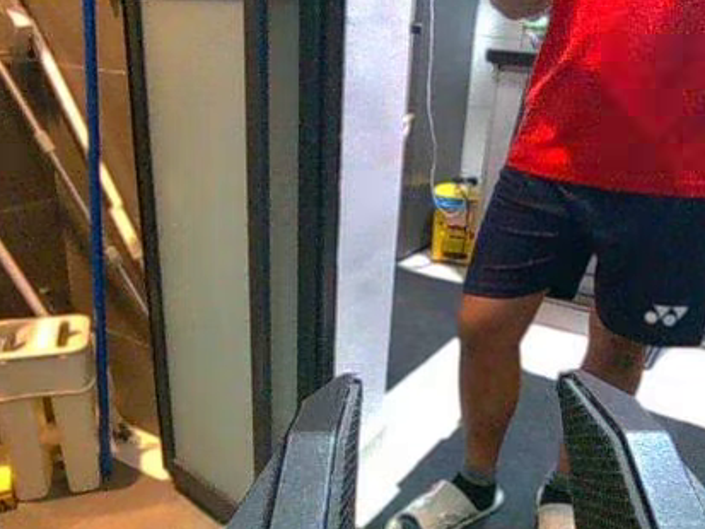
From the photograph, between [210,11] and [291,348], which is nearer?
[210,11]

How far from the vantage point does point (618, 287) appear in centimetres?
108.7

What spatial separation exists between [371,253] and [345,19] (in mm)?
425

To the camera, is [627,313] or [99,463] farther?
[99,463]

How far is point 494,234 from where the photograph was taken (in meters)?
1.12

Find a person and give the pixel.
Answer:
(630, 118)

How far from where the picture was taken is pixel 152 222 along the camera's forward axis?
1.25 m

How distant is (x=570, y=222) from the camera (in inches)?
42.30

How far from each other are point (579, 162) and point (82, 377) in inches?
38.90

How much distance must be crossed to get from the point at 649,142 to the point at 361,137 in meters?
0.47

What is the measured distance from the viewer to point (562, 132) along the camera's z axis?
1.04m

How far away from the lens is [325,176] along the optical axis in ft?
3.74

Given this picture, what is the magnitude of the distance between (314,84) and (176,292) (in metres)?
0.46

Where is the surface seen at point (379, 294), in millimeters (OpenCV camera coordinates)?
(54, 60, 1381)

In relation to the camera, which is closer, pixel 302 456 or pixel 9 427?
pixel 302 456

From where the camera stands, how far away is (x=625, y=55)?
970 mm

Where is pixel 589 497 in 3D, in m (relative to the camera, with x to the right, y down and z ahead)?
(0.034, 0.033, 0.096)

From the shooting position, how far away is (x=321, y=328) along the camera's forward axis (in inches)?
48.36
